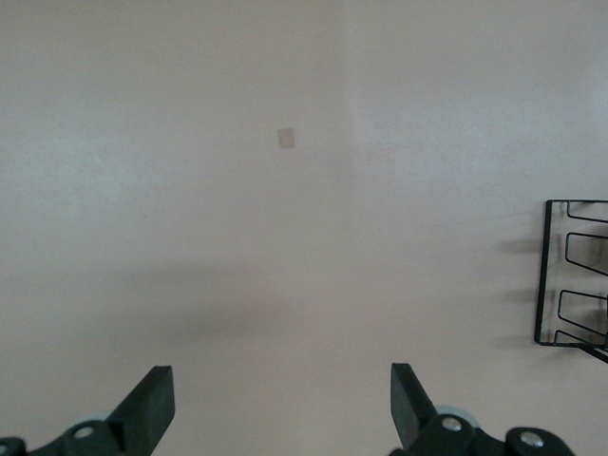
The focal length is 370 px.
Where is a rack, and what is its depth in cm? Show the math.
Location: (573, 289)
Opposite edges: (570, 199), (570, 347)
Apparent size = 347 - 199 = 148 px
Actual size ≈ 22.8 cm
Distance from the camera = focal length × actual size / apparent size = 370 × 22.8 / 148 = 57.0 cm
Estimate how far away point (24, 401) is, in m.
0.61
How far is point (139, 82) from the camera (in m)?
0.56
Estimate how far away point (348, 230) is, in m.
0.57
